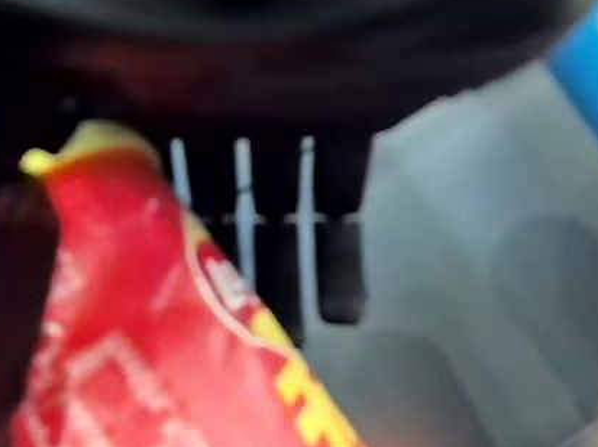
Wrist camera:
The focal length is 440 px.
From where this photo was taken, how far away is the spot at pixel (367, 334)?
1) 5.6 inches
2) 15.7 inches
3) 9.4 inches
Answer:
3) 9.4 inches
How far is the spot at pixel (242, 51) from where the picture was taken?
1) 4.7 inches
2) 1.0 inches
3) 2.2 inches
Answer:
3) 2.2 inches
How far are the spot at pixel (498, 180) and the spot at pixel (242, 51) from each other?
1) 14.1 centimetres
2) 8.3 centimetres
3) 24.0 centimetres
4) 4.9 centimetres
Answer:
3) 24.0 centimetres
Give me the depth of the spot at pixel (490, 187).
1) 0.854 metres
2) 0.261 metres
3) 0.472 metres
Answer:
2) 0.261 metres
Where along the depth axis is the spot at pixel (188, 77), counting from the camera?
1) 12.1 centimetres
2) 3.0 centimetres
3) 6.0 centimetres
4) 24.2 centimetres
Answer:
3) 6.0 centimetres
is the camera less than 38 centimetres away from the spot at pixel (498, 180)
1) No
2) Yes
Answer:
2) Yes
